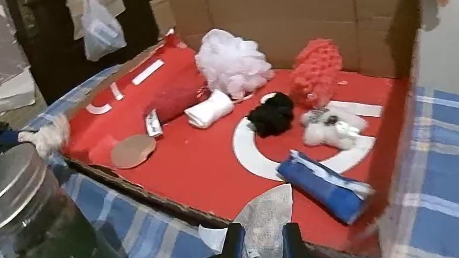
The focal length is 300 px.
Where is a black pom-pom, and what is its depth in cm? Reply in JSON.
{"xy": [269, 118], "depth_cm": 27.8}
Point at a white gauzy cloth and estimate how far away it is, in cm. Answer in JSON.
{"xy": [204, 114], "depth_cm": 31.8}
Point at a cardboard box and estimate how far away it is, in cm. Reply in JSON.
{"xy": [362, 6], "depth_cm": 29.5}
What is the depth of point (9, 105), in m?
0.92
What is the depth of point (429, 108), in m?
0.28
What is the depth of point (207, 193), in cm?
25.0
